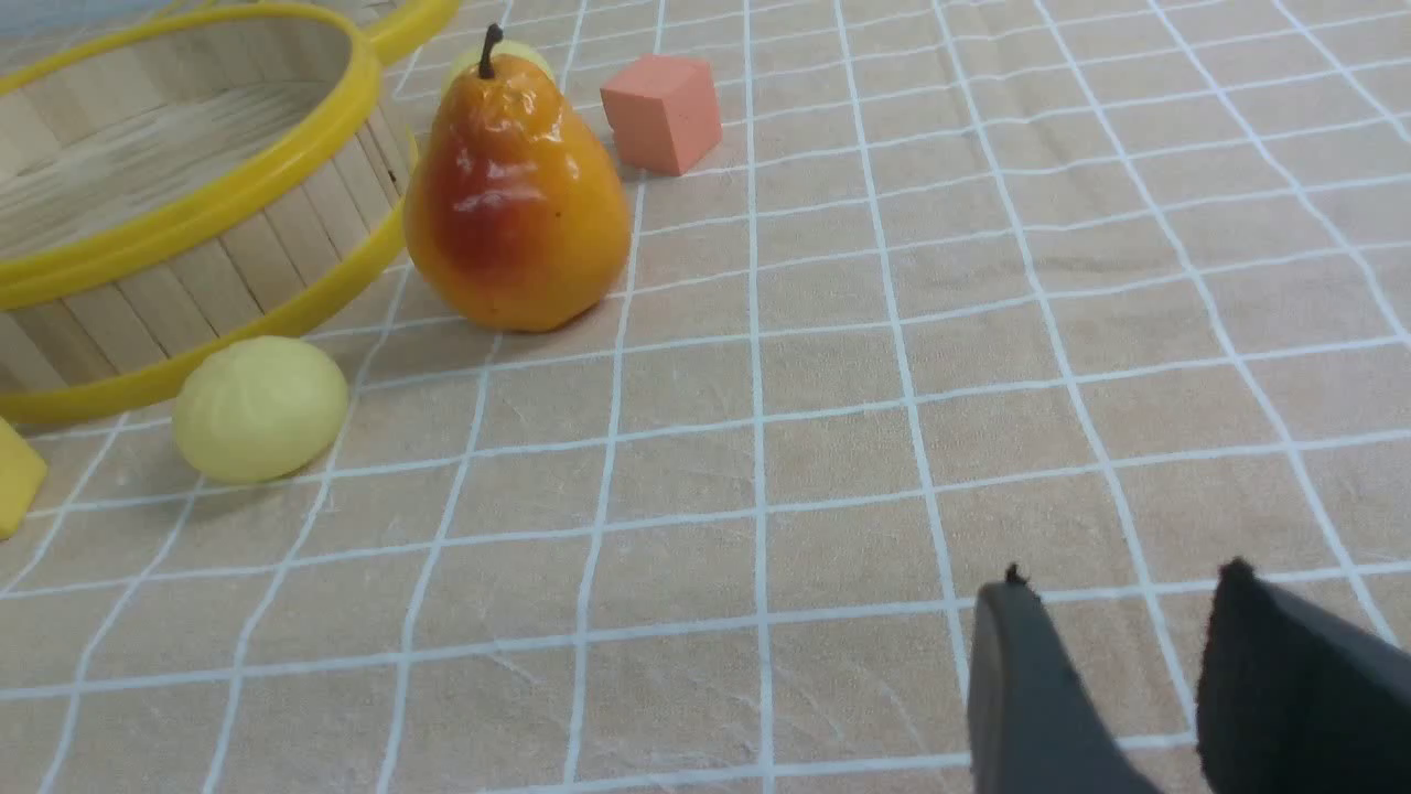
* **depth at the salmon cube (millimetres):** 406
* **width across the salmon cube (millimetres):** 47
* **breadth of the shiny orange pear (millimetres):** 74
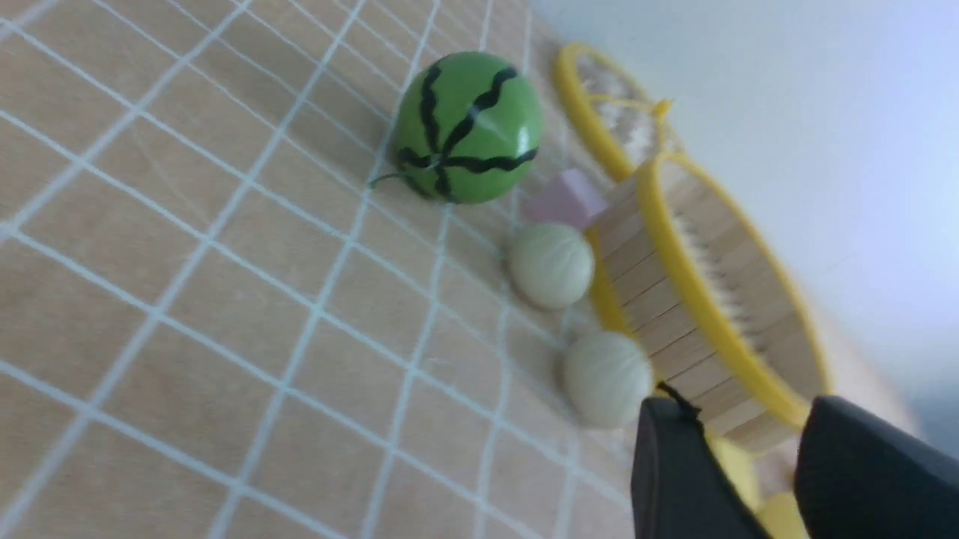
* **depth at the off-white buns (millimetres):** 359
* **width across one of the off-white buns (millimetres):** 46
